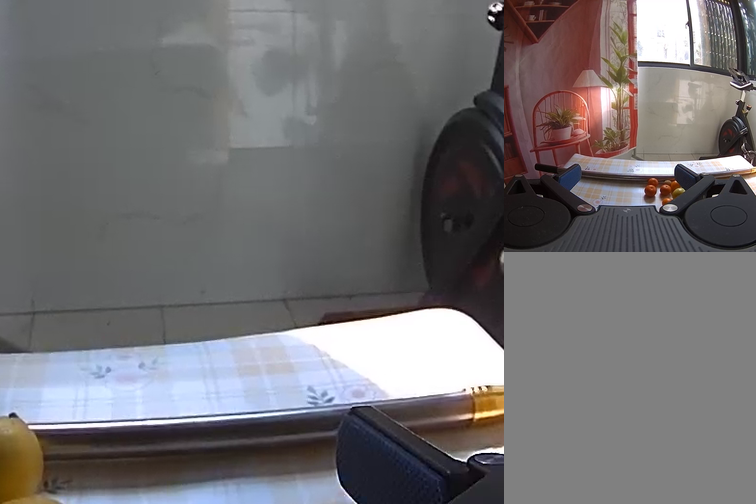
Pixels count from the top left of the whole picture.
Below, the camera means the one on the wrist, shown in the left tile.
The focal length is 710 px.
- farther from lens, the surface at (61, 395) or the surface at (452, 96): the surface at (452, 96)
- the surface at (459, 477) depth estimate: 0.10 m
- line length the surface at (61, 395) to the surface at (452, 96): 1.29 m
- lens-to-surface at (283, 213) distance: 1.64 m
